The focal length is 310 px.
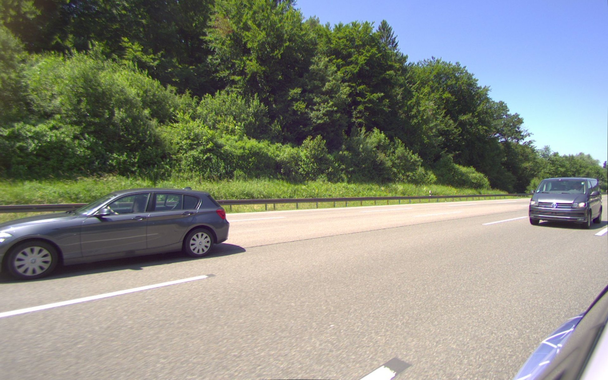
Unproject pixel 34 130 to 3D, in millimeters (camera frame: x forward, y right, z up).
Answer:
(17552, -14805, 3018)

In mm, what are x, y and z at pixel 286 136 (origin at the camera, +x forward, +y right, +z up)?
(34317, -1450, 5248)

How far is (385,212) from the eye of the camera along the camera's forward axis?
18.8 m

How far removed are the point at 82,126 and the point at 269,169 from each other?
1405cm

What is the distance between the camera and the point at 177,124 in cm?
2510

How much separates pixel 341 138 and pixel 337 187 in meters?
10.2

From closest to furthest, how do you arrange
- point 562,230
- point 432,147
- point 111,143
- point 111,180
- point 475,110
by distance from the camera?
point 562,230 < point 111,180 < point 111,143 < point 432,147 < point 475,110

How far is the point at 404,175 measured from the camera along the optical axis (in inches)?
1626

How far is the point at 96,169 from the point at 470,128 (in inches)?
2554

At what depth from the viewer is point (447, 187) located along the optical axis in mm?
45358

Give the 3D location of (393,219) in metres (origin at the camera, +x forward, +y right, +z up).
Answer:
(14.41, 4.28, -1.47)

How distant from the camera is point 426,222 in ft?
43.3

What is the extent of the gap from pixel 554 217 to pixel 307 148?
22334mm

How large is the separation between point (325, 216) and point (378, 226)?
4.65 m

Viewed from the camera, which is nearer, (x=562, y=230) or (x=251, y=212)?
(x=562, y=230)

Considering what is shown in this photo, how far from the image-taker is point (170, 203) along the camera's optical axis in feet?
21.9

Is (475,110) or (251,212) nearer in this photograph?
(251,212)

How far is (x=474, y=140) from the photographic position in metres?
65.7

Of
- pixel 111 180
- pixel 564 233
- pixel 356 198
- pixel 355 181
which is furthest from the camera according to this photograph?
pixel 355 181

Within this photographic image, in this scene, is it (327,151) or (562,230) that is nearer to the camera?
(562,230)

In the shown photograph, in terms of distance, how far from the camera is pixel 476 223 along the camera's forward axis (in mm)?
12899

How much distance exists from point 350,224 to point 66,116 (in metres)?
19.2

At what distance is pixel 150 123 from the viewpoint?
78.9ft
